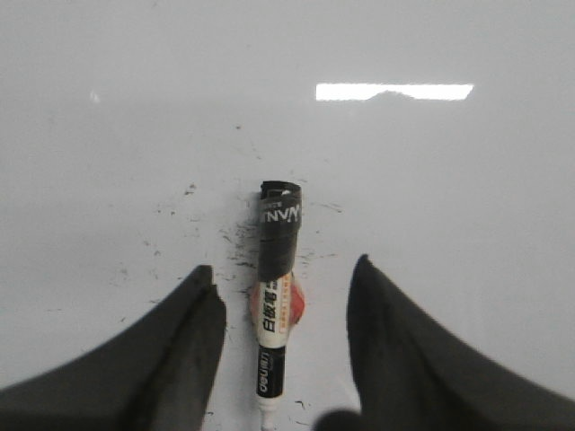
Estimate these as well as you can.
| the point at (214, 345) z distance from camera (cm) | 11 |
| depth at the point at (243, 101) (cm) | 23 |
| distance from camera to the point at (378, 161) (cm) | 24 |
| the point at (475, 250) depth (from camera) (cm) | 25 |
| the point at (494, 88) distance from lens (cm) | 23 |
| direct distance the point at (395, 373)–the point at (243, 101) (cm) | 18 |
